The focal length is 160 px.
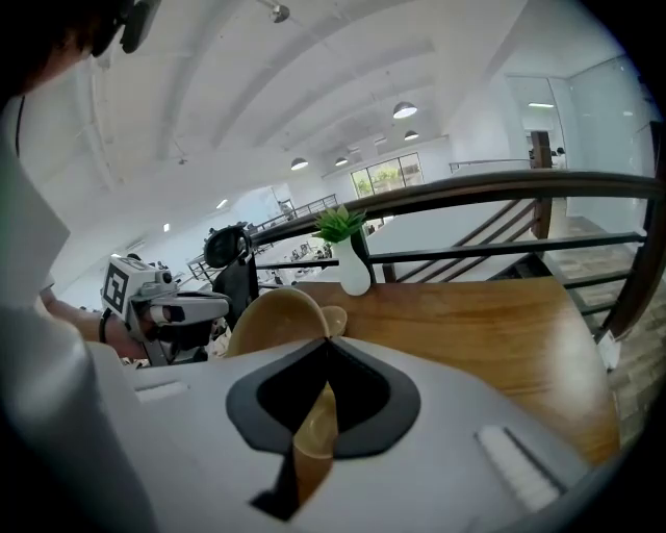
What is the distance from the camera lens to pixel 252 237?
36.27 inches

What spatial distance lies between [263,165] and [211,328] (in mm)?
5819

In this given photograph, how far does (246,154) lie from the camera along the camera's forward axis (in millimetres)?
3913

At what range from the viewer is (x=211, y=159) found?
3254 mm

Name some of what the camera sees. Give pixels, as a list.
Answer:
- dark railing (501, 187)

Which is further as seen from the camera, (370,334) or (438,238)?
(438,238)

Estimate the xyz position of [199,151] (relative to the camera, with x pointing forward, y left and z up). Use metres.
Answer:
(2.908, 3.381, 2.867)

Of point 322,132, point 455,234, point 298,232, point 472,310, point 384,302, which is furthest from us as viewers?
point 322,132

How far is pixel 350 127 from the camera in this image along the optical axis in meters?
4.445

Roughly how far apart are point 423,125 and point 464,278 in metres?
5.873

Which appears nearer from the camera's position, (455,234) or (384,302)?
(384,302)

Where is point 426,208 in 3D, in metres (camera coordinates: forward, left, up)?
(0.413, -0.290, 0.156)

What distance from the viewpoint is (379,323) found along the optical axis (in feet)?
1.289

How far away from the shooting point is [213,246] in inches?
22.03

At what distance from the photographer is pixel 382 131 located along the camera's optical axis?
15.708 ft

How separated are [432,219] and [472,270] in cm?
79.6

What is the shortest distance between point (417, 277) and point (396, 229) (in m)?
0.726

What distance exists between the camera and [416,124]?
4.124m
